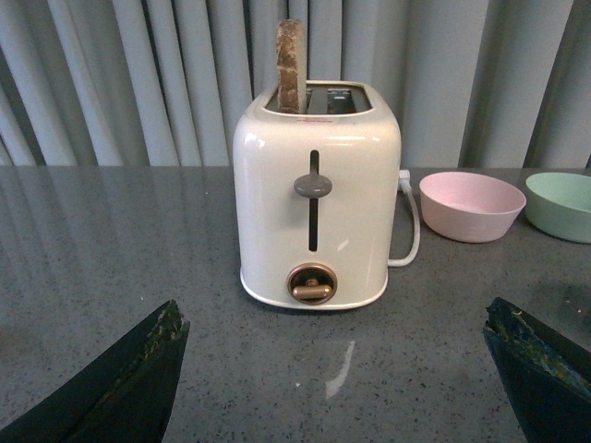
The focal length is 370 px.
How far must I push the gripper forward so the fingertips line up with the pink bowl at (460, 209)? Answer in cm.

26.9 cm

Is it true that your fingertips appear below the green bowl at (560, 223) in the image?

Yes

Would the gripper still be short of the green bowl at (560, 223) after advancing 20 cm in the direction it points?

Yes

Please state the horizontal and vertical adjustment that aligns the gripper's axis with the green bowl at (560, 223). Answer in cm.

29.3 cm to the right, 13.4 cm down

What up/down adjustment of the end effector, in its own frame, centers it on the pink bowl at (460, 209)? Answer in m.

0.110 m down

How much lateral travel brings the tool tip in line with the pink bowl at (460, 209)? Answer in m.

0.167 m to the right

